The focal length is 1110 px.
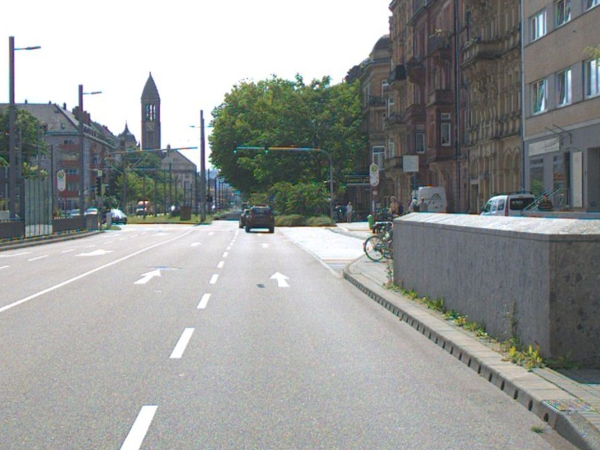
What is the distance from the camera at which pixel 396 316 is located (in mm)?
16661

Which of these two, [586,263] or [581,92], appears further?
[581,92]

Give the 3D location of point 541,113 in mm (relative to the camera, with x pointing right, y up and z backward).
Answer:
(11435, 5045, -53194)

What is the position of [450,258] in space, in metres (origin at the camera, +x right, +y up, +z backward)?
(2.14, -0.44, -15.85)

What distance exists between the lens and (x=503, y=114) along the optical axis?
200 feet

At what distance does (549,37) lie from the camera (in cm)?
5152

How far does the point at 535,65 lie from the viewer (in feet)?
177

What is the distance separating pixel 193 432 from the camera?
26.0 feet

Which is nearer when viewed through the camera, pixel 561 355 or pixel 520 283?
pixel 561 355

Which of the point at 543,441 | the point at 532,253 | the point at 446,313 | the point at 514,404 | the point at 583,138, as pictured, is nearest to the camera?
the point at 543,441

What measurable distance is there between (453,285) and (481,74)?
49822mm

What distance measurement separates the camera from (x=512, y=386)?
9773 mm

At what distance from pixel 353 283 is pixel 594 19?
24.8 metres

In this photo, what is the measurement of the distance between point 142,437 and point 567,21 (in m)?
45.0

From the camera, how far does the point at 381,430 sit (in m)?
7.93

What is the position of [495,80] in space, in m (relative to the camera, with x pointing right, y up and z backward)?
(10.79, 7.56, -61.63)

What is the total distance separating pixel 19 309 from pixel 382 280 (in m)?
8.66

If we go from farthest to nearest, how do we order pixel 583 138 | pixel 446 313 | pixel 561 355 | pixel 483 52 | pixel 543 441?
pixel 483 52, pixel 583 138, pixel 446 313, pixel 561 355, pixel 543 441

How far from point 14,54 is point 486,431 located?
44838 mm

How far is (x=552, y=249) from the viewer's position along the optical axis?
10663 millimetres

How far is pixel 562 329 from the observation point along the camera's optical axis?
1060cm

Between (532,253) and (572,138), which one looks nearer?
(532,253)

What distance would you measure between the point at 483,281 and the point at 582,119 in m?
34.9
